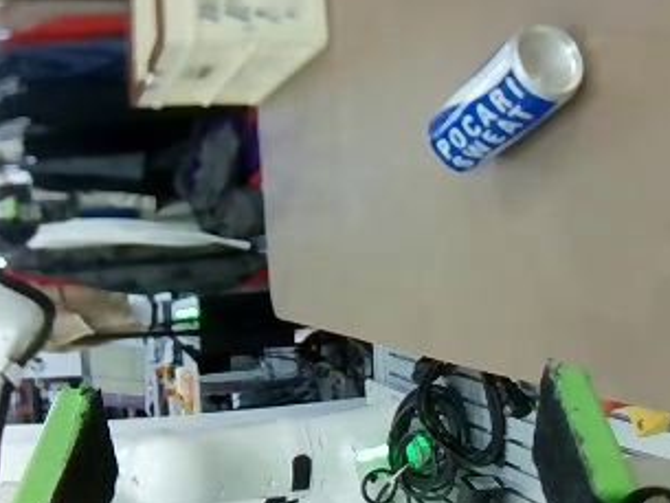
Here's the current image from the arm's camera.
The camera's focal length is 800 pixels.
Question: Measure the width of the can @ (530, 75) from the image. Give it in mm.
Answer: 52 mm

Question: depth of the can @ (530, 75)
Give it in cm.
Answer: 49.3 cm

